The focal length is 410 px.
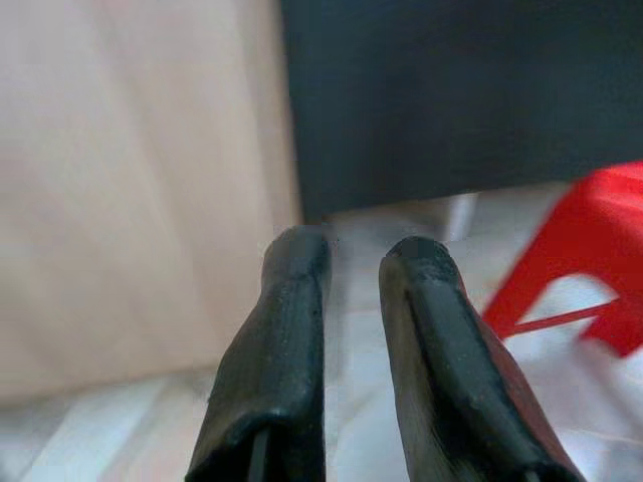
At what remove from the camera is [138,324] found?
0.53 m

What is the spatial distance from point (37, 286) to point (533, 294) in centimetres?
55.2

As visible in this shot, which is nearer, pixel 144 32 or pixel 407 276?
pixel 407 276

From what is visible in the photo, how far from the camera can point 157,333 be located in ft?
1.82

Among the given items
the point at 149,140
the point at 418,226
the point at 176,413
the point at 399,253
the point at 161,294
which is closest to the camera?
the point at 399,253

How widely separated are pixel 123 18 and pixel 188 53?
1.93 inches

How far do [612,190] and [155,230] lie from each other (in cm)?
43.1

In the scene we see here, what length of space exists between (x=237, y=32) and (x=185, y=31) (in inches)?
1.55

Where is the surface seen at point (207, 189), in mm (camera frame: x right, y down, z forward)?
(-117, -50, 411)

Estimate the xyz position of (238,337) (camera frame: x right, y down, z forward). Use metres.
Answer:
(-0.014, 0.016, 0.067)

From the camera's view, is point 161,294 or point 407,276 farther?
point 161,294

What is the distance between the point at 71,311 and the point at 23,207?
0.16 m

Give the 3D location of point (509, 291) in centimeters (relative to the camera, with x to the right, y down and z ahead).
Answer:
(21.4, 6.1, 46.9)

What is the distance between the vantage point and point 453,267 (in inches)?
3.49

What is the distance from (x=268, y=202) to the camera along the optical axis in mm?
434

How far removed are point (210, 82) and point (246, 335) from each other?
32.2 centimetres

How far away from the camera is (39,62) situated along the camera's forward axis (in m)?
0.31

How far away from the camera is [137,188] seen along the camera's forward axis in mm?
396

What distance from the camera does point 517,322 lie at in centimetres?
48.7

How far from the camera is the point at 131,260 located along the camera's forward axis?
0.46 metres

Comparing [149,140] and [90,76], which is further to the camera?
[149,140]

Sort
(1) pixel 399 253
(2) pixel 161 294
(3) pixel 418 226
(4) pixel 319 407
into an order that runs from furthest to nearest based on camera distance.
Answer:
(3) pixel 418 226
(2) pixel 161 294
(1) pixel 399 253
(4) pixel 319 407

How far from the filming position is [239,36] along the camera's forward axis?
1.053 ft
